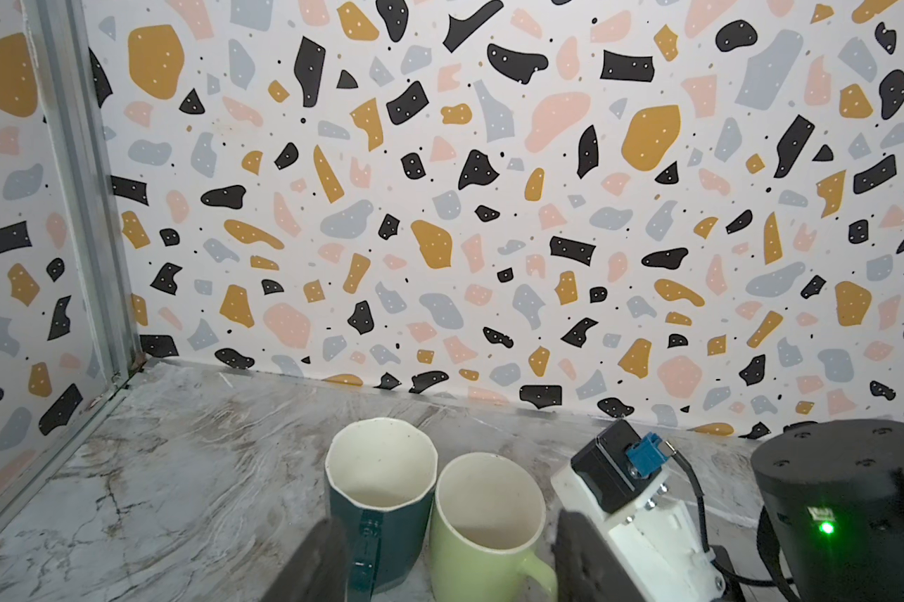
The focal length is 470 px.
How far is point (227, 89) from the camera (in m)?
0.475
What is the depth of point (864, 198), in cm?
51.5
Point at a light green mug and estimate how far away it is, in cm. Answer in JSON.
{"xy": [491, 503], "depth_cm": 39.4}
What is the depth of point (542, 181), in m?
0.514
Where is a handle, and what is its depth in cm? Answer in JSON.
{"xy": [533, 567], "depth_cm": 32.6}
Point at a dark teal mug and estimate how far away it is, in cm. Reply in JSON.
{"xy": [383, 456], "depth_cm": 39.9}
